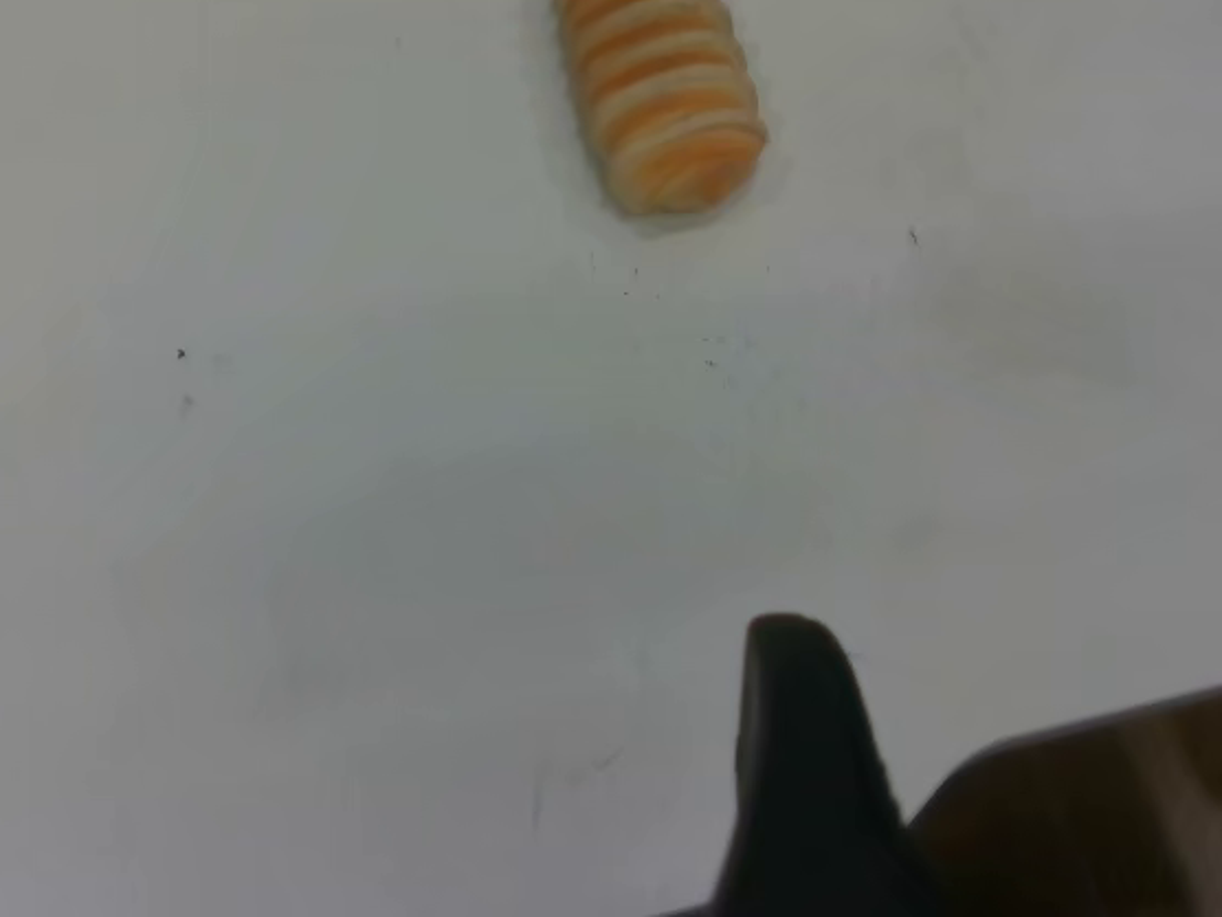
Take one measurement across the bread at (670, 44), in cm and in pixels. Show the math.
Physical size ≈ 6.3 cm
Opposite edges: (572, 78), (730, 25)
Size in the image = sqrt((730 - 572)^2 + (78 - 25)^2) = 167 px
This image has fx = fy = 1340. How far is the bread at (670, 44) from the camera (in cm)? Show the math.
Distance from the camera = focal length * physical size / size in the image = 1340 * 6.3 / 167 = 50.6 cm
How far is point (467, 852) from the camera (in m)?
0.411
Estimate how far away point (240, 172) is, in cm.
53.5
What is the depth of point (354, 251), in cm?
51.5
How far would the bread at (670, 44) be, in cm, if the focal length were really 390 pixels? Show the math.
Distance from the camera = focal length * physical size / size in the image = 390 * 6.3 / 167 = 14.7 cm
